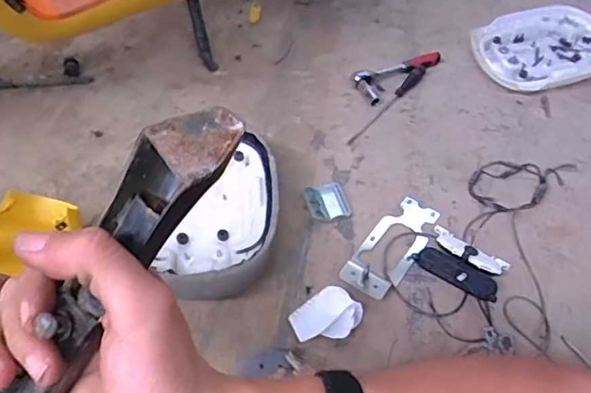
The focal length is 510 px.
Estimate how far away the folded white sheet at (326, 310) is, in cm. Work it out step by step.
Endpoints: (299, 341), (352, 299)
Actual span ≈ 11.9 cm
Span in pixels = √((352 − 299)² + (341 − 299)²) = 68 px
Depth = focal length × actual span / span in pixels = 510 × 11.9 / 68 = 89.2 cm
